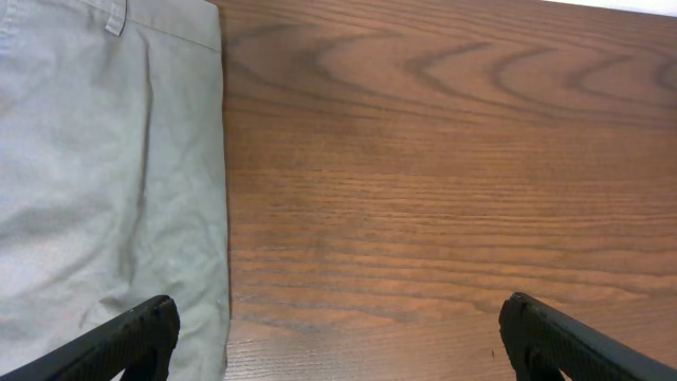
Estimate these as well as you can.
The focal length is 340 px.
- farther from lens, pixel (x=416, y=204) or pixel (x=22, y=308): Pixel (x=416, y=204).
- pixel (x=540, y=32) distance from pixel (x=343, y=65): 9.8 in.
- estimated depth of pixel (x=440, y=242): 12.9 in.
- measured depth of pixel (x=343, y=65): 13.5 in.
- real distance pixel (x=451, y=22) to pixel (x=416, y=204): 8.3 in.
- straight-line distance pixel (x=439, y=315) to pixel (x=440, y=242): 2.6 in.
